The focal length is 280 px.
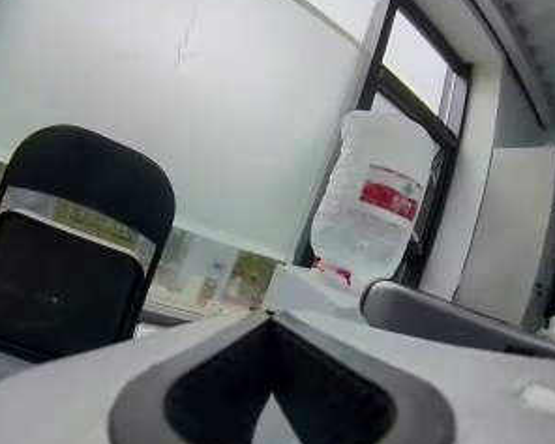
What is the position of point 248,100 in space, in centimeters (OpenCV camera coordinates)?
(-11.8, -49.6, 107.7)

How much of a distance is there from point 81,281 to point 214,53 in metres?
0.926

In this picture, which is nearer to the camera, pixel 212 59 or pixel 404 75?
pixel 212 59

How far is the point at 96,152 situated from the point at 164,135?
0.413 m

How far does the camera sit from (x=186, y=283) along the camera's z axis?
118.5 centimetres

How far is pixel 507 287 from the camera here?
1.230 m

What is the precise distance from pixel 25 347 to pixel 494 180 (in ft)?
7.053

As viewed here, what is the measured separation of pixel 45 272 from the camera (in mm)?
579

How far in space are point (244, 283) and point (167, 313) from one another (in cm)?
37.9

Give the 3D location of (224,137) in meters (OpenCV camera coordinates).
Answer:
(-0.212, -0.331, 1.070)

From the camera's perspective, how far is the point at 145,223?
26.64 inches

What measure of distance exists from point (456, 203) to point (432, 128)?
1.573ft

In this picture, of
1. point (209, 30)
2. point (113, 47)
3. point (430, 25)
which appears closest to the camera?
point (113, 47)

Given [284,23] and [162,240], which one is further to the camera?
[284,23]

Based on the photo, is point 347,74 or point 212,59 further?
point 347,74

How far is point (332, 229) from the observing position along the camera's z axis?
67.8 cm

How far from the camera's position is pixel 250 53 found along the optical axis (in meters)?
1.035

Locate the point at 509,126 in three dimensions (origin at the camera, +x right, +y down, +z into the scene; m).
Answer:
(1.585, -0.584, 1.553)

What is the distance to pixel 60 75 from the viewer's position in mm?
752

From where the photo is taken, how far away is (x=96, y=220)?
623 mm

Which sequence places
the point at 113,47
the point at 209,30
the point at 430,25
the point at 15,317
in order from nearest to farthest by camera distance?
1. the point at 15,317
2. the point at 113,47
3. the point at 209,30
4. the point at 430,25

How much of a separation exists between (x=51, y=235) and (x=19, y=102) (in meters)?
0.586

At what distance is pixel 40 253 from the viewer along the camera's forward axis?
56.3cm
